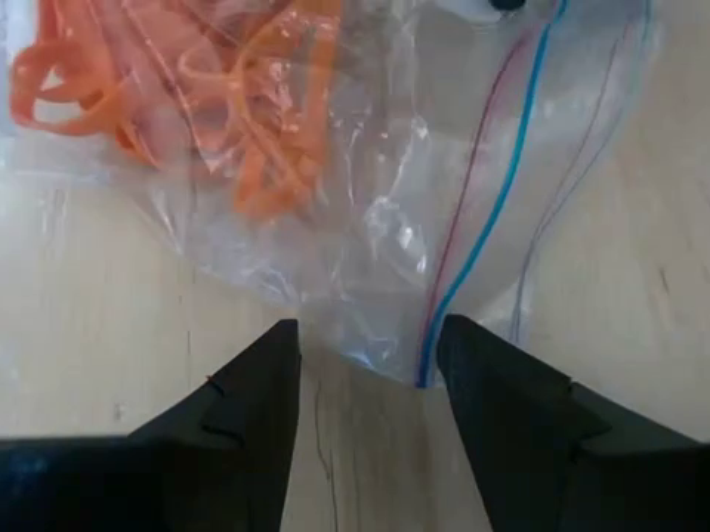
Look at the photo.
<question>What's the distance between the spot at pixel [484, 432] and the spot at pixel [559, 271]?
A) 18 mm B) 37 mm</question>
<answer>B</answer>
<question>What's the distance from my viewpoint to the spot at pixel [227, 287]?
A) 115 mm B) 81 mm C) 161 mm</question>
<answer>A</answer>
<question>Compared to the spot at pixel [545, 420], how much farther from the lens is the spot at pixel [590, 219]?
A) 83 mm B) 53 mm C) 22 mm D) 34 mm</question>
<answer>D</answer>
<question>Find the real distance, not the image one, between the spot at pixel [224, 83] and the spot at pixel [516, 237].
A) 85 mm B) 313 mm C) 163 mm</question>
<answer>A</answer>
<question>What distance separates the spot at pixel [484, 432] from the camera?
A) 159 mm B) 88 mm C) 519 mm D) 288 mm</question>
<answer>B</answer>
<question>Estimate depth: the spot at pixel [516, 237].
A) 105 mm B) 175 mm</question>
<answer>A</answer>
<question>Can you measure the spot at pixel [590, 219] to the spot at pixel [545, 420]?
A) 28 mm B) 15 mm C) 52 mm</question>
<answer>C</answer>
